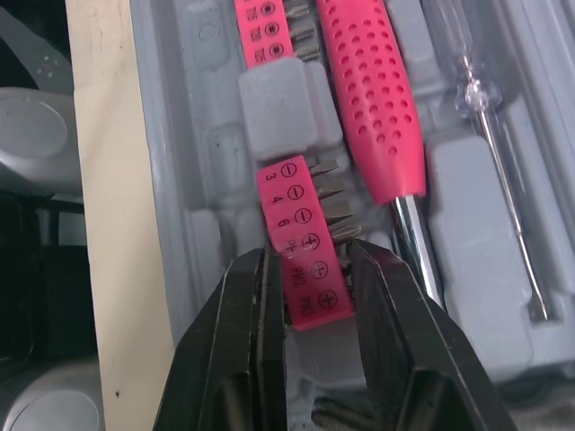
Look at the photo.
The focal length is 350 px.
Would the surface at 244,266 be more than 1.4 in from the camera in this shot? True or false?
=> true
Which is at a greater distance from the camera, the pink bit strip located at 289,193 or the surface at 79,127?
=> the surface at 79,127
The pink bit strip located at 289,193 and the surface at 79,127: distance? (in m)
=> 0.10 m
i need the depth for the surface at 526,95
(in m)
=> 0.10 m
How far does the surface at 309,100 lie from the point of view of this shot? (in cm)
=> 11 cm
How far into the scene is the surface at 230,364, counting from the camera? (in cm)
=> 6 cm
